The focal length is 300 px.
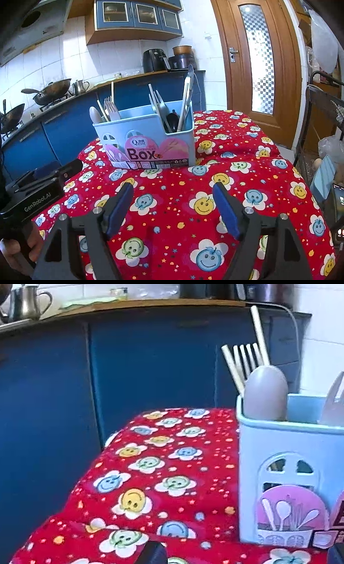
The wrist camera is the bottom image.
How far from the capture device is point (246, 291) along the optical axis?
4.534ft

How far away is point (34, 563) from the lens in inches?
8.37

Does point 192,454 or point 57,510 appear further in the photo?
point 57,510

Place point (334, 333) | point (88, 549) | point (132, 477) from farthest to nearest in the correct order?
point (334, 333) > point (132, 477) > point (88, 549)

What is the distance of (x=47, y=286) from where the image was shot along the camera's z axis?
1003mm

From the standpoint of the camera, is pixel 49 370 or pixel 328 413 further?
pixel 49 370

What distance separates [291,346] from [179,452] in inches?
48.80

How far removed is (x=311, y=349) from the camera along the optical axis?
1476 mm

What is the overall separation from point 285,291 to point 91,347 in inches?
43.23

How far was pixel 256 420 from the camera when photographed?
181mm

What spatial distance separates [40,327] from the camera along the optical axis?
574 mm

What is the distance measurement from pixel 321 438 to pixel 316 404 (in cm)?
6.3

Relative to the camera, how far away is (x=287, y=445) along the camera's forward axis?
17.9cm

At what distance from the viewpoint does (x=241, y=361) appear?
0.236 m

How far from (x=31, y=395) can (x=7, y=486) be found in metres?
0.201

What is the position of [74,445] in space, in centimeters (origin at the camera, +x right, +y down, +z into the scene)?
(-23.9, 4.5, 70.3)

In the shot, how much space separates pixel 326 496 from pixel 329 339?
1.487 metres

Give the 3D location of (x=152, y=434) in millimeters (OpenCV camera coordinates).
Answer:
(-29, 15, 449)

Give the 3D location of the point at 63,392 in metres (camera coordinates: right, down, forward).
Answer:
(-0.251, -0.076, 0.655)

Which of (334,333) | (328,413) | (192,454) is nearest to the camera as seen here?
(328,413)

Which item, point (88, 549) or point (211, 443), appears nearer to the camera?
point (88, 549)

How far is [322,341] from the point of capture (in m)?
1.423

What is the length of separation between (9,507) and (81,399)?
11.78 inches
